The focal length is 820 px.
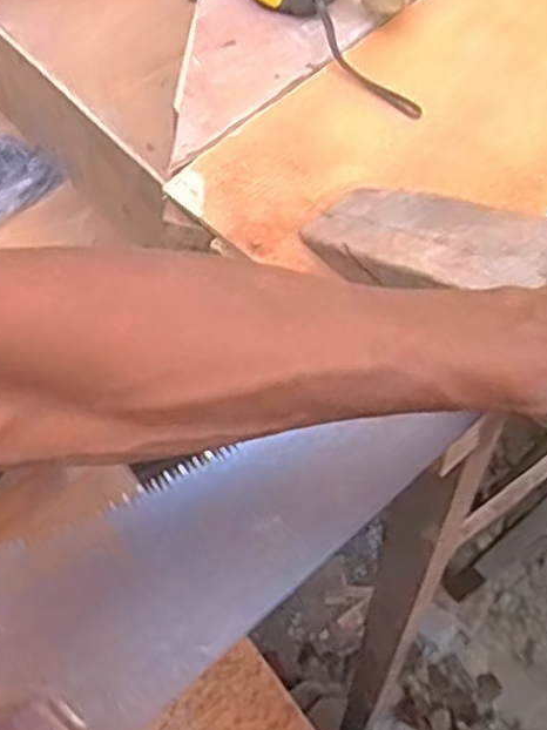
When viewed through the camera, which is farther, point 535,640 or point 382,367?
point 535,640

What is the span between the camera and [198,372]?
27.4 centimetres

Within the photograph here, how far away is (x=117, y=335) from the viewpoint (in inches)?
10.43

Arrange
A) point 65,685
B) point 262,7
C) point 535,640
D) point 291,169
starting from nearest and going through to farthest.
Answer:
point 65,685 < point 291,169 < point 262,7 < point 535,640

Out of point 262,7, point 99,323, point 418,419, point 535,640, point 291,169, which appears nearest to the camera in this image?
point 99,323

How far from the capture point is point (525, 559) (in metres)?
2.486

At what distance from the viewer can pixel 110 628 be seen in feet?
1.330

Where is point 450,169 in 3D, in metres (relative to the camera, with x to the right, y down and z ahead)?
(0.119, -0.133, 0.554)

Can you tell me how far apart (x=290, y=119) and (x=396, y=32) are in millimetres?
127

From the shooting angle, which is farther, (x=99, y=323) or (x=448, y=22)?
(x=448, y=22)

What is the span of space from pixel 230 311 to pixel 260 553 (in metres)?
0.177

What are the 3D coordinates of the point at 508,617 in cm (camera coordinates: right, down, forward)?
(63.9, 68.2, 242.7)

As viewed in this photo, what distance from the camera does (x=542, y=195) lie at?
21.65 inches

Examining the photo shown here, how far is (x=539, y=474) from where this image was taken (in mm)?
1118

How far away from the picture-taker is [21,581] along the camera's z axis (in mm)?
412

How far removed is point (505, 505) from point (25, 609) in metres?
0.814

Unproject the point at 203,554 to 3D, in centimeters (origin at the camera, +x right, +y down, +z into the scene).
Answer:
(-3.5, 9.2, 41.9)

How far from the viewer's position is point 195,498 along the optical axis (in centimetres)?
43.1

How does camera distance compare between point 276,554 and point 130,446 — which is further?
point 276,554

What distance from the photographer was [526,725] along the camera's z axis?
7.419 ft

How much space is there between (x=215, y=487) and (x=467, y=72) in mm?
369

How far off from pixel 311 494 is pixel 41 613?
143 mm
